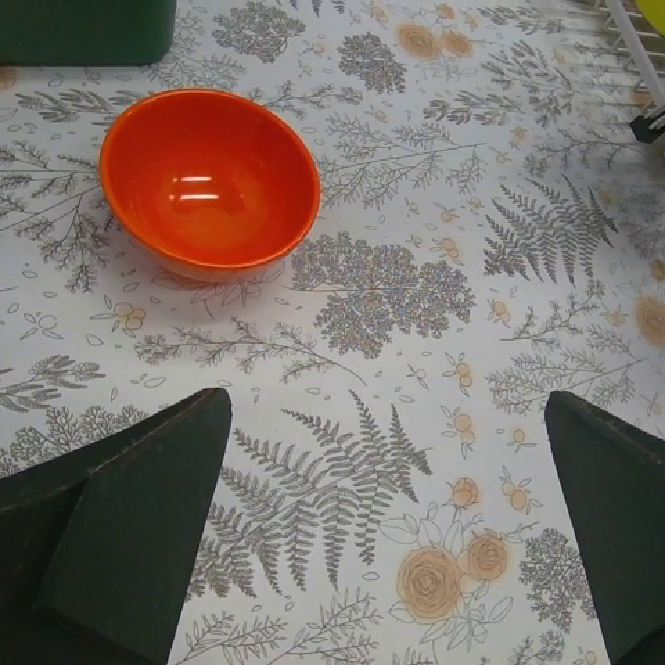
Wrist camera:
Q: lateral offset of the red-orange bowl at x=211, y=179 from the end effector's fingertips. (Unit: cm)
About 10.7 cm to the left, I think.

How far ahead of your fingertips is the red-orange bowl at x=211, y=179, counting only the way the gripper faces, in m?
Something like 0.195 m.

